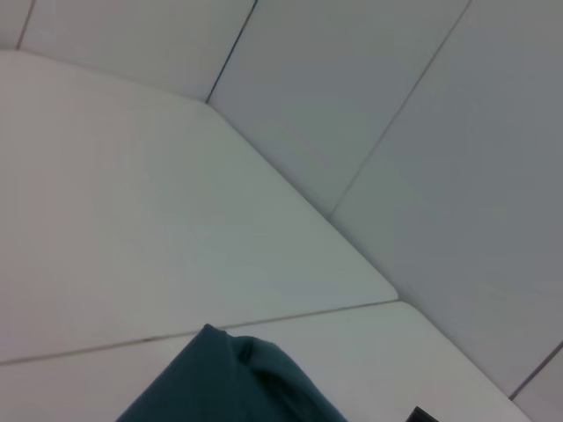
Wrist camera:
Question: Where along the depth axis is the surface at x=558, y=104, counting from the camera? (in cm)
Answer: ~70.4 cm

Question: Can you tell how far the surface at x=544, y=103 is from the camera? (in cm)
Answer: ~71.4 cm

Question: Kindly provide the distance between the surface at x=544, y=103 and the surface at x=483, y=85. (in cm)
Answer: ~8.8 cm

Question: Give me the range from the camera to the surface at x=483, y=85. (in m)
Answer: ~0.768 m

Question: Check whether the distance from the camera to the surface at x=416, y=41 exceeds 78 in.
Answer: no

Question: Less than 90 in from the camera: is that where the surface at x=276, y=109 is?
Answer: yes

